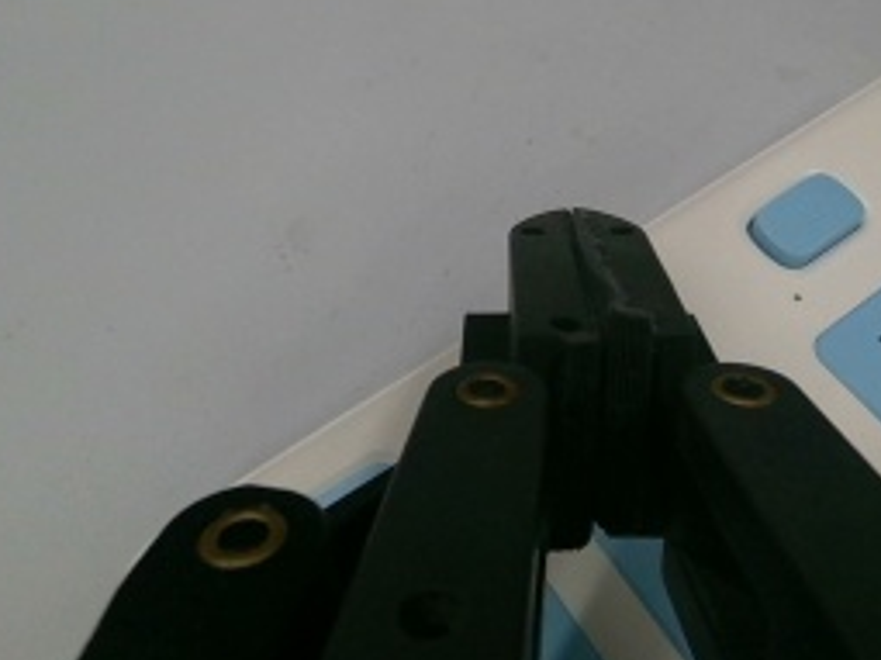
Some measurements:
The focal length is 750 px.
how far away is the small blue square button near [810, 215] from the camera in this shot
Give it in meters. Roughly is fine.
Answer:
0.12 meters
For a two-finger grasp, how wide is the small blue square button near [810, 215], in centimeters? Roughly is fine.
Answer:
1 centimeter
